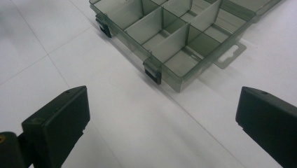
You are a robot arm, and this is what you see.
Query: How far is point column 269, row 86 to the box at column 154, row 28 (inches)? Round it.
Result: 7 in
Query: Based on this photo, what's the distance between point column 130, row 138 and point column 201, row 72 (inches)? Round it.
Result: 5 in
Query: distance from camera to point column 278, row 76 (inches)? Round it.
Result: 7 in
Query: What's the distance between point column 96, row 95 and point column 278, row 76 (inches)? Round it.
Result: 9 in
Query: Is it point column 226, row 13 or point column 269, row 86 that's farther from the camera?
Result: point column 226, row 13
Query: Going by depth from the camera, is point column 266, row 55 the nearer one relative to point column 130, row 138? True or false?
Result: false
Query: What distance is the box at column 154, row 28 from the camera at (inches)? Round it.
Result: 9 in
